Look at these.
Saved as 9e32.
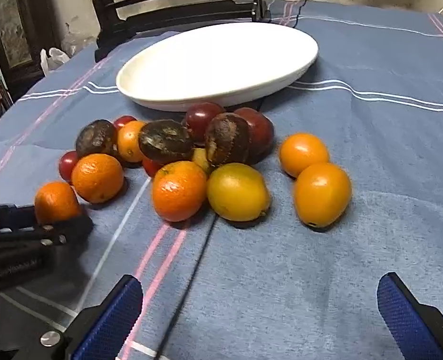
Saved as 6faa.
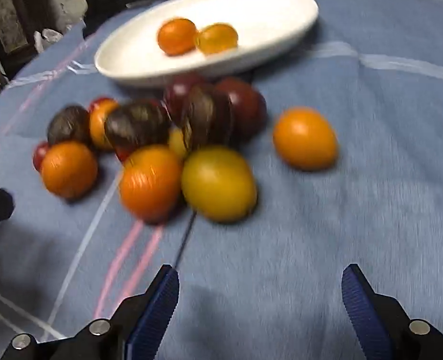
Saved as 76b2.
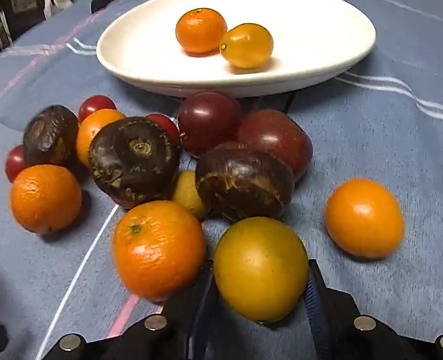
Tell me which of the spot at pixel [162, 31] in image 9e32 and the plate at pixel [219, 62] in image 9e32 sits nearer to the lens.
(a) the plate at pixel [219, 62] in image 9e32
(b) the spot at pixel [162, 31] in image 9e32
a

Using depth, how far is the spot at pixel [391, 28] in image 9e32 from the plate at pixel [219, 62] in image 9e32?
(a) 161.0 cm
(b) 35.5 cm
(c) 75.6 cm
b

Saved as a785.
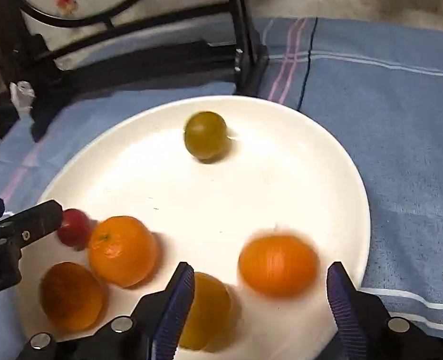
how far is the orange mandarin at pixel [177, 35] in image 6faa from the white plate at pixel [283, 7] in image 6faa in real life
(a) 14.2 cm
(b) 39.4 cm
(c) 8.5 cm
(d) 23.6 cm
a

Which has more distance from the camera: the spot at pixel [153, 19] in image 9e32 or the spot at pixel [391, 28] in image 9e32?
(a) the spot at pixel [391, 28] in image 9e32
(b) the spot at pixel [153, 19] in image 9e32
b

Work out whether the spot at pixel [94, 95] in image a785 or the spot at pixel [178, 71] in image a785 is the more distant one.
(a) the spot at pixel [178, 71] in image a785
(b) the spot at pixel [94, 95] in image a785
b

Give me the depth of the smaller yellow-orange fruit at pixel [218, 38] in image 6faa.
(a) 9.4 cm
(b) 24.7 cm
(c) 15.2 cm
b

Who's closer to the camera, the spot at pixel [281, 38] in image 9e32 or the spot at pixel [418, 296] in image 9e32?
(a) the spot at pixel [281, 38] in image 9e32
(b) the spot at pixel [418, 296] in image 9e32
b

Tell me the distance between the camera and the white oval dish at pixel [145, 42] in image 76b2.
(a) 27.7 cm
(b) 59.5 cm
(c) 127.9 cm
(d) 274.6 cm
a

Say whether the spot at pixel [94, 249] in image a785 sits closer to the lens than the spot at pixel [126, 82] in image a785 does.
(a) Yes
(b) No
a

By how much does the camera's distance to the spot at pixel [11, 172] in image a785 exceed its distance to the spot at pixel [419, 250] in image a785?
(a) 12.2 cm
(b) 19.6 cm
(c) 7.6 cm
b

